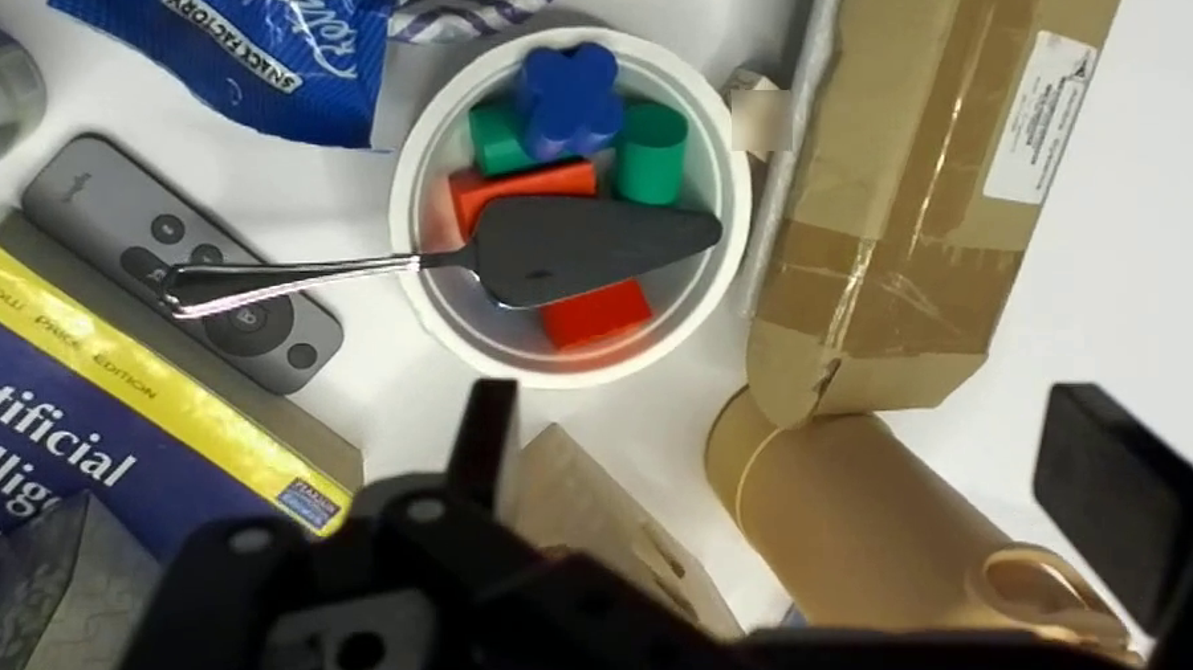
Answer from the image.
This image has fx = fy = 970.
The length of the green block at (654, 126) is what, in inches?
1.6 in

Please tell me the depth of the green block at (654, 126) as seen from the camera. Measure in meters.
0.405 m

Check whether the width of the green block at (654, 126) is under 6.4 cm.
yep

